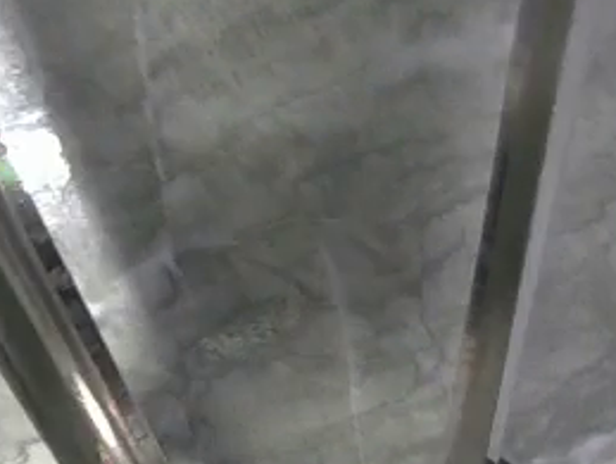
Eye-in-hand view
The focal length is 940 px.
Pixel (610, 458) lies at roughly 0.14 meters from the camera.
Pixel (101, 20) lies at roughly 0.11 meters from the camera.
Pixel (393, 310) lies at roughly 0.13 meters from the camera.
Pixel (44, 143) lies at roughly 0.12 meters from the camera.
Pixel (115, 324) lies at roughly 0.13 meters from the camera.
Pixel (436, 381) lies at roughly 0.14 meters from the camera.
